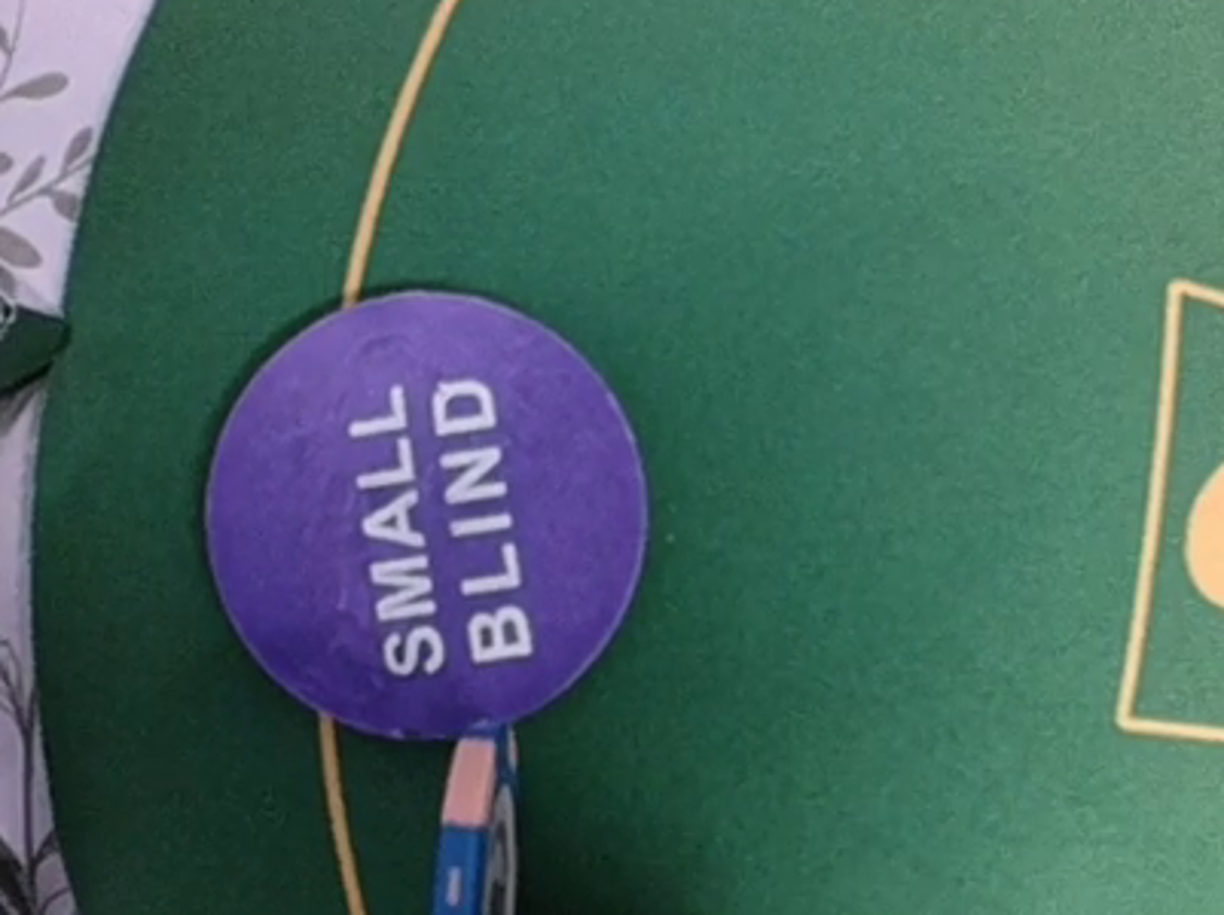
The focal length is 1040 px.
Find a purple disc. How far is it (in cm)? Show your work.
Location: (428, 498)
Endpoints: (427, 294), (427, 736)
Span in pixels = 736 - 294 = 442 px
True span: about 4.7 cm
Distance = focal length * true span / span in pixels = 1040 * 4.7 / 442 = 11.1 cm
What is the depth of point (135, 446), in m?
0.107
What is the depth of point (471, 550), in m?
0.107
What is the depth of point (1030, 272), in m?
0.111
